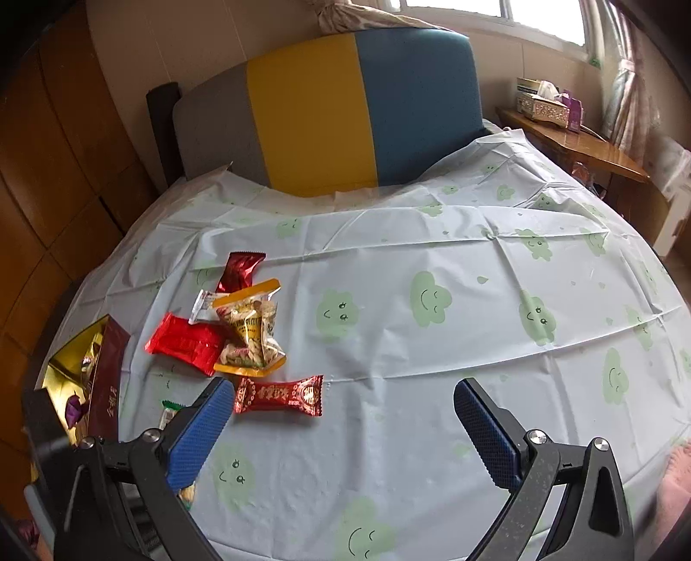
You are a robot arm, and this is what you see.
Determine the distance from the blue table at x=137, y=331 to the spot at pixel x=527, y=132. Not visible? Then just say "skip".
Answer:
skip
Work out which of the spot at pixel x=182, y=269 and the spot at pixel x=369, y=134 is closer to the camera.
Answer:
The spot at pixel x=182, y=269.
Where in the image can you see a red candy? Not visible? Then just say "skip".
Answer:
x=280, y=394
